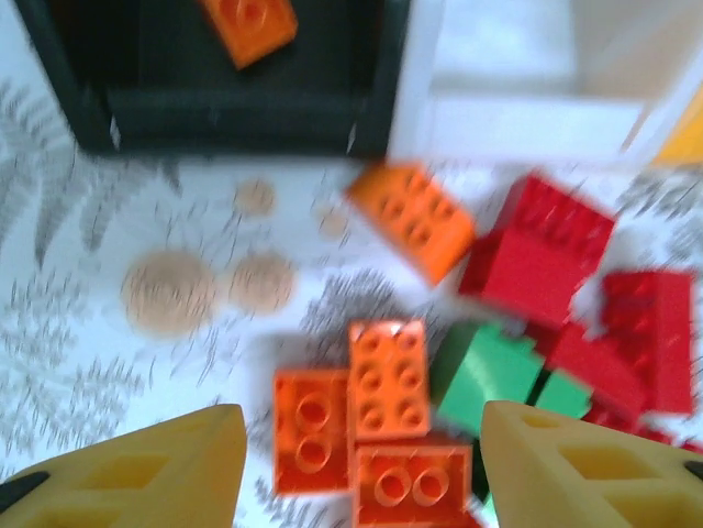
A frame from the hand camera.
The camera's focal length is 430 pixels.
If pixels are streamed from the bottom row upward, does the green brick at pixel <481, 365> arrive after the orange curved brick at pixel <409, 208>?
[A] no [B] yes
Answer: A
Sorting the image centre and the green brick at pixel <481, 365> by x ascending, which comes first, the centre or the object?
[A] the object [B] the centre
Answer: B
